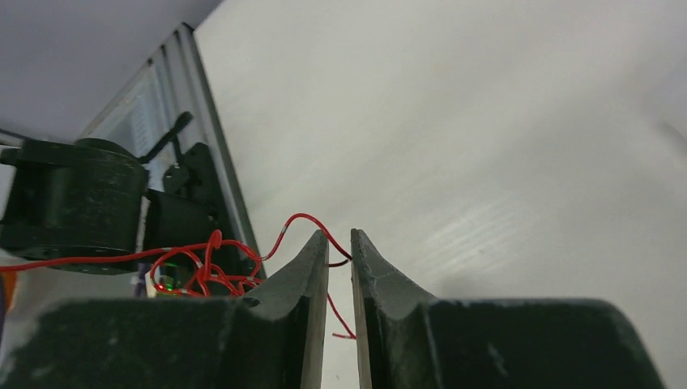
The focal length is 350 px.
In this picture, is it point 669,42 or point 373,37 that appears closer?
point 669,42

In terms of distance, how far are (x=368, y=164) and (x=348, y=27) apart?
0.14m

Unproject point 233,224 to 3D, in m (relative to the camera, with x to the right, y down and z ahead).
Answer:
(-0.098, 0.026, 0.317)

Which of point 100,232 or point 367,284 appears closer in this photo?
point 367,284

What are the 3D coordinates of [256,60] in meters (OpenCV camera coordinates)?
(-0.090, -0.143, 0.370)

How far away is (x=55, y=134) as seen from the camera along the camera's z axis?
532mm

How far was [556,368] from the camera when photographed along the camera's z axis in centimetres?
3.0

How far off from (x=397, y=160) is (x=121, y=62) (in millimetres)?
446

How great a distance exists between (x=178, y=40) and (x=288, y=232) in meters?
0.34

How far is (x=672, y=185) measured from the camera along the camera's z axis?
0.572 ft

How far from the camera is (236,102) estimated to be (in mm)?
370

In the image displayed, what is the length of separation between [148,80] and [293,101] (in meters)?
0.27

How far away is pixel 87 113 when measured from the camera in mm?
526

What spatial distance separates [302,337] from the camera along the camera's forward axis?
0.201ft

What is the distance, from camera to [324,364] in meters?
0.25

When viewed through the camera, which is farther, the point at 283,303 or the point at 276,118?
the point at 276,118

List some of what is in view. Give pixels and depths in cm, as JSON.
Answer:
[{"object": "knot", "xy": [202, 268], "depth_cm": 31.1}]

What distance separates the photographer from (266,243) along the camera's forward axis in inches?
11.91
